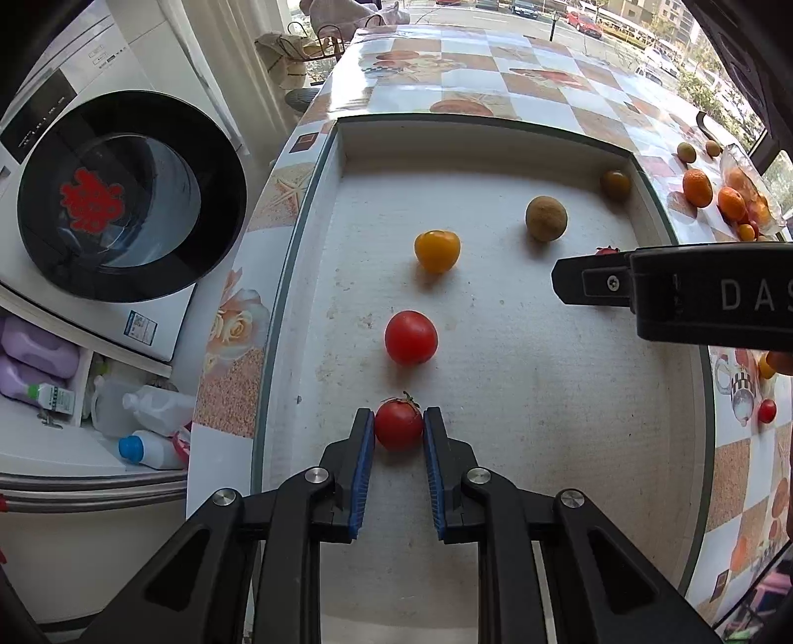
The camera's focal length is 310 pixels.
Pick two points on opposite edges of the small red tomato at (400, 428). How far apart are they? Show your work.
Real span ~ 2.1 cm
Edge pixels: (387, 401), (410, 447)
Span in the image = sqrt((410 - 387)**2 + (447 - 401)**2) = 51 px
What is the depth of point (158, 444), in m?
0.497
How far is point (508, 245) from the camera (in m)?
0.153
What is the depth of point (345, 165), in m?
0.182
